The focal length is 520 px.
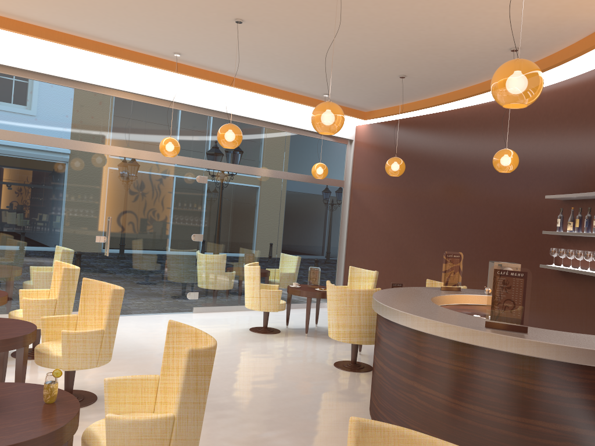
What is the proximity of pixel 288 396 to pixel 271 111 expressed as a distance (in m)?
5.85

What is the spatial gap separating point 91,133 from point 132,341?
322cm

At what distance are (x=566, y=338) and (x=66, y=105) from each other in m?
7.05

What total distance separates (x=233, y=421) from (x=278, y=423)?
37cm

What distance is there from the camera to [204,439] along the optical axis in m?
3.90

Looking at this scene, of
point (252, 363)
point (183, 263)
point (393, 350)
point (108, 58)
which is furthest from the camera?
point (183, 263)

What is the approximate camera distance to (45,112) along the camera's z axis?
7346 millimetres

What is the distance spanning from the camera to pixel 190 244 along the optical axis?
28.7 ft

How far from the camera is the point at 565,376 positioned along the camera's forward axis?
306 cm

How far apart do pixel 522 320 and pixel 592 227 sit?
3.32 m

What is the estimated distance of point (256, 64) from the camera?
303 inches

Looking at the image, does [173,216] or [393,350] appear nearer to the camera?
[393,350]

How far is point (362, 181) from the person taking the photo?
1045cm

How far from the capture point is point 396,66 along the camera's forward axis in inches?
286

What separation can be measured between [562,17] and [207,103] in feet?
17.9

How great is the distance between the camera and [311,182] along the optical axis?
33.5 ft

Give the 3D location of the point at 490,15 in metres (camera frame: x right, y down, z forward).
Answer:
(2.01, -2.16, 5.37)

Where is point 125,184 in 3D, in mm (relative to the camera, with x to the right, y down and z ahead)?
(-2696, -596, 8063)

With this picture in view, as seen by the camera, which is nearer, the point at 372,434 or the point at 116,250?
the point at 372,434

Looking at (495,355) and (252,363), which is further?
(252,363)

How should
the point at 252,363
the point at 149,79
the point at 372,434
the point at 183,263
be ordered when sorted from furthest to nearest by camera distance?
the point at 183,263 → the point at 149,79 → the point at 252,363 → the point at 372,434

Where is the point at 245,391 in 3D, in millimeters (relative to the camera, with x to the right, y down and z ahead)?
(-511, 1653, 5065)

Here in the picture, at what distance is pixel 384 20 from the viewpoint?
18.7 ft
